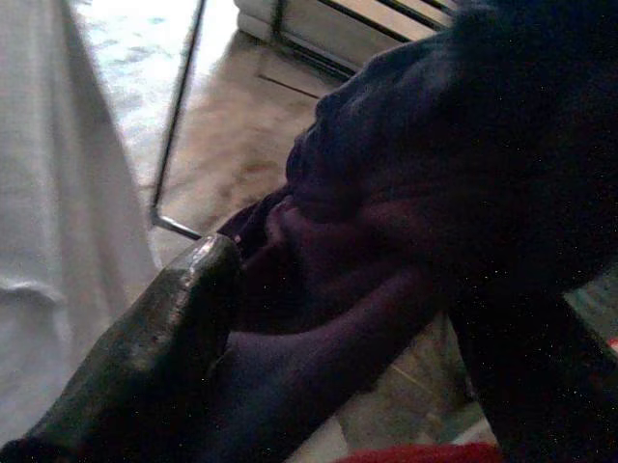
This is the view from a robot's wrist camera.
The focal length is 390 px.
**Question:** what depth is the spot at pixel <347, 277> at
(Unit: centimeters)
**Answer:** ~8.4cm.

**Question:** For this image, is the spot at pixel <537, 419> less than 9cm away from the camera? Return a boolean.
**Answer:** True

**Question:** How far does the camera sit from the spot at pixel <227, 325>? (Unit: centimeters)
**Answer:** ~8.0cm.

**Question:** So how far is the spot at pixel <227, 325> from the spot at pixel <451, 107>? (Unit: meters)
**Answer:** ~0.059m.

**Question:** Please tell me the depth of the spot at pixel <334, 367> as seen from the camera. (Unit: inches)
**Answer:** ~2.6in.

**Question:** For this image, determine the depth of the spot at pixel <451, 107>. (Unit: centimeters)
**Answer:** ~6.2cm.

